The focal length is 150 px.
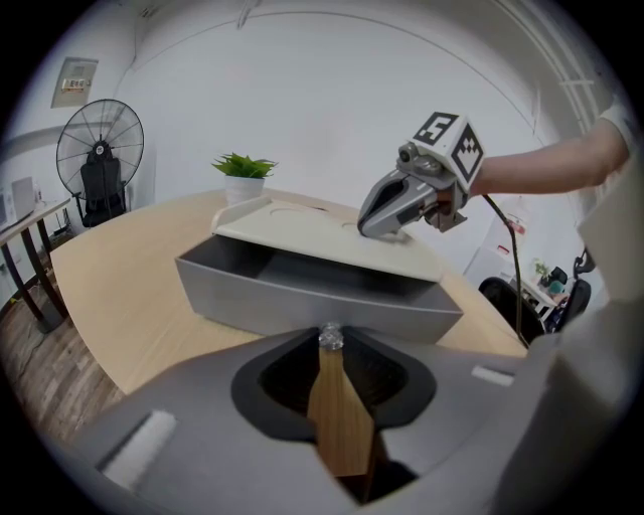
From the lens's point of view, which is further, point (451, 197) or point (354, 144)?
point (354, 144)

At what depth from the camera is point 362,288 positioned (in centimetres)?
19.1

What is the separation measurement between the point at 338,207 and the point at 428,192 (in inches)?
25.91

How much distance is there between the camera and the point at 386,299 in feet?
0.587

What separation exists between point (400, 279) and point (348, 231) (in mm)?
102

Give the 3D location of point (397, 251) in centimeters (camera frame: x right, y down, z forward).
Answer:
(8.7, -0.5, 17.0)

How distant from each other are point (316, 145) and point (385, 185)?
2.658ft

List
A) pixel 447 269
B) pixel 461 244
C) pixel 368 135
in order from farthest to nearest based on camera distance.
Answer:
pixel 461 244 → pixel 368 135 → pixel 447 269

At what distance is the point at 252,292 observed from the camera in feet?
0.331

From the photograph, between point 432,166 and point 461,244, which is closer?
point 432,166

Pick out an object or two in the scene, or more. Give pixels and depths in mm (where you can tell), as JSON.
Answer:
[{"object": "white lid", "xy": [322, 240], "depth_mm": 150}, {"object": "floor fan", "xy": [99, 151]}, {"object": "drawer", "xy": [312, 295], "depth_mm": 100}]

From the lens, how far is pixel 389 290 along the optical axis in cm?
19.8

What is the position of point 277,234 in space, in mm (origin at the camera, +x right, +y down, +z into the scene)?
(-45, -20, 137)

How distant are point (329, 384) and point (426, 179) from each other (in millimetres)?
238

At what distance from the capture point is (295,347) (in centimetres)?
7.0

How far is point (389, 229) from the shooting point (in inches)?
7.26

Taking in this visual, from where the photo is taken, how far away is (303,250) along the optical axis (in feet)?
0.420

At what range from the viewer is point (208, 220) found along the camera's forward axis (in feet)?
0.973
